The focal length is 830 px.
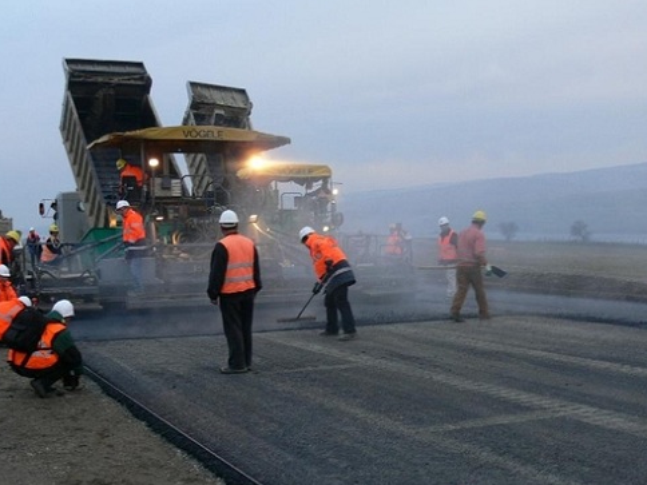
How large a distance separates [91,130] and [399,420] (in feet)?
40.4

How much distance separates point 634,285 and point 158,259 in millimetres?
9856

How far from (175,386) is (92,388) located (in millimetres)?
785

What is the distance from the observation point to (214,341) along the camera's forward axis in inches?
413

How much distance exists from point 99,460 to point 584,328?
25.0 feet

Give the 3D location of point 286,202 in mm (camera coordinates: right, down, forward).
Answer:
(-706, -769, 15918)

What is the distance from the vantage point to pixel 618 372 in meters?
7.92

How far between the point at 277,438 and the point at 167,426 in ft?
2.78

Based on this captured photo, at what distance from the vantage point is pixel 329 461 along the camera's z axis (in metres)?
5.17

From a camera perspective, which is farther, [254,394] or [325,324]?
[325,324]

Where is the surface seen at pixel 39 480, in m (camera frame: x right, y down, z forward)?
(-1.69, 1.41, 4.89)

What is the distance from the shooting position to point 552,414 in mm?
6230

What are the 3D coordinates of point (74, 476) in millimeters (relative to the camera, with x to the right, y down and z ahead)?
(-1499, 1406, 4961)

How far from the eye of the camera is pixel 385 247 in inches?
663

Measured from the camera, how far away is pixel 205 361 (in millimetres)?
8962

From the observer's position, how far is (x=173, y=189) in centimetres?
1417

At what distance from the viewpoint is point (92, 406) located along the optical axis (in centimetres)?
683

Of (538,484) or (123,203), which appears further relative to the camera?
(123,203)

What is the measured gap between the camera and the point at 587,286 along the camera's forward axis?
60.5ft

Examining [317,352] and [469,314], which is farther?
[469,314]

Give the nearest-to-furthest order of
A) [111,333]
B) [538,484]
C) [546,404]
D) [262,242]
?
[538,484] < [546,404] < [111,333] < [262,242]

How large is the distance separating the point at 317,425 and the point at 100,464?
5.25ft

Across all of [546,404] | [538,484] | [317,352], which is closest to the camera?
[538,484]
